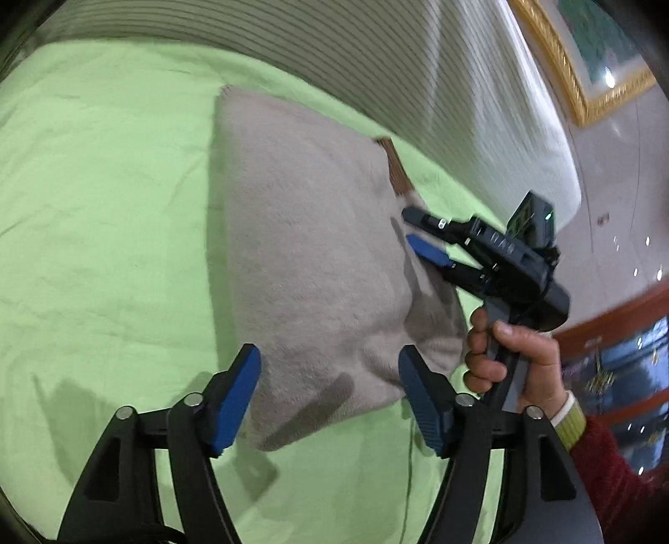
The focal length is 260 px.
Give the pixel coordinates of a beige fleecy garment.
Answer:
(301,251)

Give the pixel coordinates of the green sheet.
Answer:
(105, 209)

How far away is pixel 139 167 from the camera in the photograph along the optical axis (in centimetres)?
14.0

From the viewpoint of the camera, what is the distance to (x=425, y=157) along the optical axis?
37.6 cm

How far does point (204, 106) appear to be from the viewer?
0.187 metres

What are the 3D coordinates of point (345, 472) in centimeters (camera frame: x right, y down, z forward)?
(1.2, 15.7, 16.5)

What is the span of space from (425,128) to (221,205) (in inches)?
12.90

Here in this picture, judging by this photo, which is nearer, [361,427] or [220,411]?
[220,411]

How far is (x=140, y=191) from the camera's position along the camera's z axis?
0.141m

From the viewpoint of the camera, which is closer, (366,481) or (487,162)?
(366,481)

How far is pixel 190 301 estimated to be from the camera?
0.152m

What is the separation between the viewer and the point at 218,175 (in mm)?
187

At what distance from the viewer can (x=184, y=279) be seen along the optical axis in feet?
0.502

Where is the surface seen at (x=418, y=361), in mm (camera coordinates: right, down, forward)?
(36, 34, 100)

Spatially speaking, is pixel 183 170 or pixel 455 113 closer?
pixel 183 170

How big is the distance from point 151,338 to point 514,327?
0.255 meters

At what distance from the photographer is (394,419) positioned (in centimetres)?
21.3

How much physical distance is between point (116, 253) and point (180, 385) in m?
0.096

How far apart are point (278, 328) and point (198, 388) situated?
0.231ft
